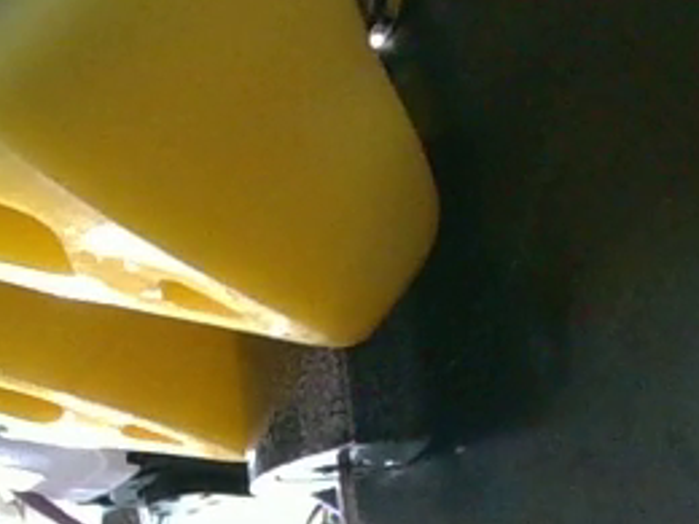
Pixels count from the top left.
Length of the straight line joining the surface at (33, 95) and the surface at (514, 55) in metres? Format: JSON
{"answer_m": 0.035}
Give the depth of the surface at (33, 95) relative to the camera. Report lengths in metres. Format: JSON
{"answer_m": 0.064}
I need the actual distance from the surface at (606, 264) to the surface at (291, 14), not the on-screen one. Report lengths in metres. Format: JSON
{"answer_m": 0.028}
What's the spatial distance between the surface at (197, 44) and the surface at (356, 270) in metres? Format: JSON
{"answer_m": 0.022}
Range to the surface at (393, 170) in metres? Format: JSON
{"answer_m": 0.086}
i need the depth for the surface at (514, 55)
Report lengths in metres. Format: JSON
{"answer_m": 0.080}
Is the surface at (606, 264) more distant from the camera than 0.044 metres? Format: JSON
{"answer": true}
